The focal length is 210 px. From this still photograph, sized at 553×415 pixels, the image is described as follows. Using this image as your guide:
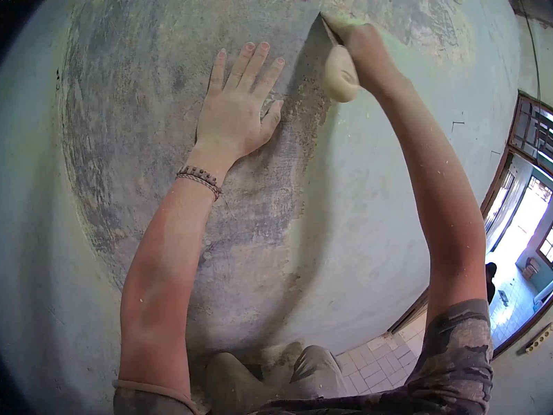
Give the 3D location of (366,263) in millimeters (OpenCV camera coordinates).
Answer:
(280, 177, 608)

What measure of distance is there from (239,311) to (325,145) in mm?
474

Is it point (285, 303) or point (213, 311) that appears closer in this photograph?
point (213, 311)

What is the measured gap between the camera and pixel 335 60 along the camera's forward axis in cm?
15.0

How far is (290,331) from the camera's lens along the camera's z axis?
2.430 ft

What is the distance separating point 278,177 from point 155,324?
0.278m

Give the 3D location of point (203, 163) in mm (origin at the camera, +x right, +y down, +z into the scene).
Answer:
(-86, -52, 236)

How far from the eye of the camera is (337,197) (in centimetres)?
41.7

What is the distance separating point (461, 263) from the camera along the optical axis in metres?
0.146

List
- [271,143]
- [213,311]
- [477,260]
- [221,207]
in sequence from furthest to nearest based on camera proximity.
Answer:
[213,311], [221,207], [271,143], [477,260]

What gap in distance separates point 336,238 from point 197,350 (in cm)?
64.8

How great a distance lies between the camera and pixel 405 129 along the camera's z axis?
0.585ft

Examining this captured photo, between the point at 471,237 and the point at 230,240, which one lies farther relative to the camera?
the point at 230,240

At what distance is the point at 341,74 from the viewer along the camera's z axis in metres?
0.144

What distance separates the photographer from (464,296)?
13.0 cm

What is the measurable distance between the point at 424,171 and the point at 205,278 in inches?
17.13

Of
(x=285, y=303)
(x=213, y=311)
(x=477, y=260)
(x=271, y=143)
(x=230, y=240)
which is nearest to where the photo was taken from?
(x=477, y=260)

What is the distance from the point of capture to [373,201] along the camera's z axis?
457 mm

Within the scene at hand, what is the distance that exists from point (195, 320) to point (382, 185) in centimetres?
59.6

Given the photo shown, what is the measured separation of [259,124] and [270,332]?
698mm

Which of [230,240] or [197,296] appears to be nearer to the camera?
[230,240]

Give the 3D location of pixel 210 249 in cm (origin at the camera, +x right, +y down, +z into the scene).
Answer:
(-12.6, 7.8, 38.4)

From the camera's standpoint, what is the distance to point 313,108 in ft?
0.987
